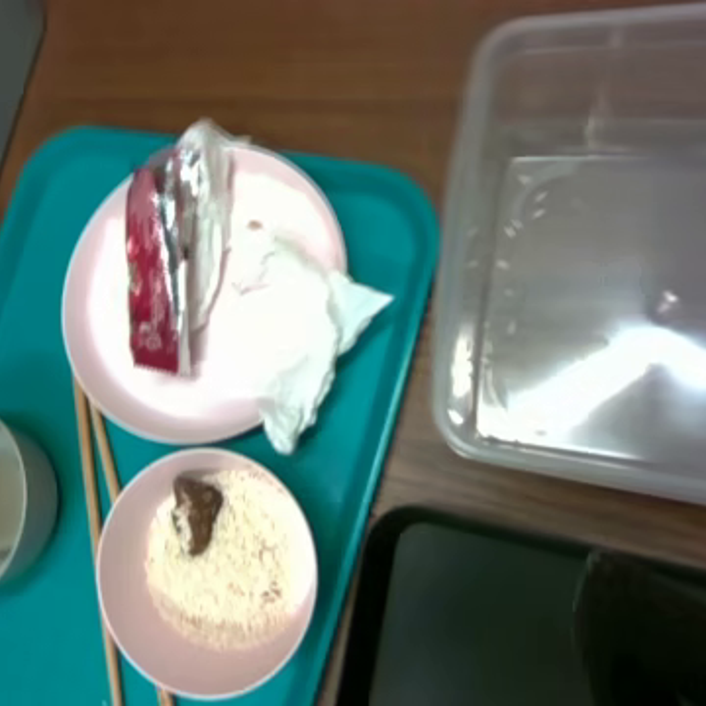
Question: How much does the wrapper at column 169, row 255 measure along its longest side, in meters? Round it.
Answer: ~0.14 m.

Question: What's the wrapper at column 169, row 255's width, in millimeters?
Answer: ~60 mm.

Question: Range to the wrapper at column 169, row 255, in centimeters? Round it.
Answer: ~37 cm.

